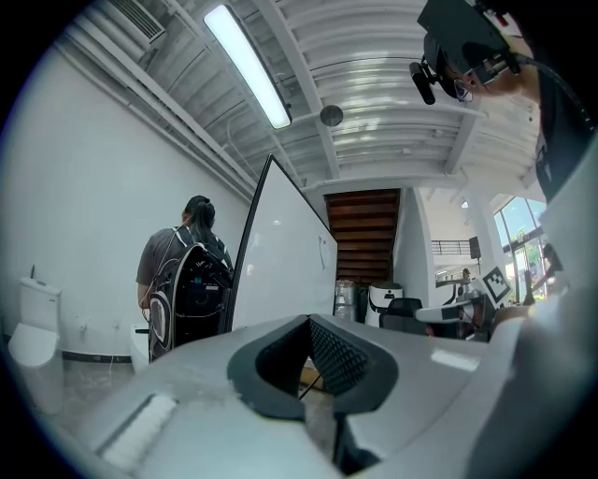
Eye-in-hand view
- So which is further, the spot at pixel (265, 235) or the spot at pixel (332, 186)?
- the spot at pixel (332, 186)
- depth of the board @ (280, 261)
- 0.61m
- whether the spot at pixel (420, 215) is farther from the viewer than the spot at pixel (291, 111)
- yes
